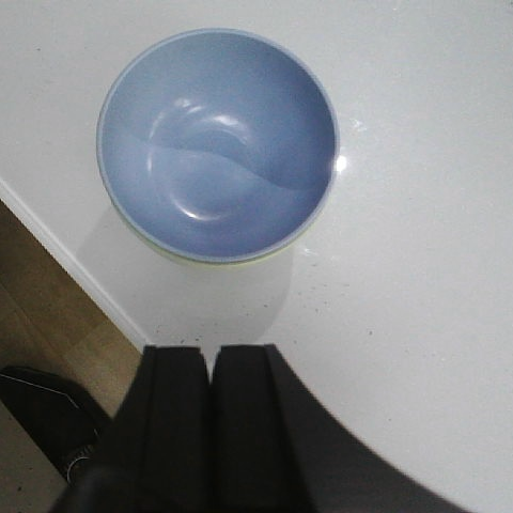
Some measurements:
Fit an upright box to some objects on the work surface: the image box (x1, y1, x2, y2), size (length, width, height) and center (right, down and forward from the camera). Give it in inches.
blue bowl: [97, 29, 337, 263]; [5.1, 4.6, 3.4]; [-1.0, -2.2, 12.6] in

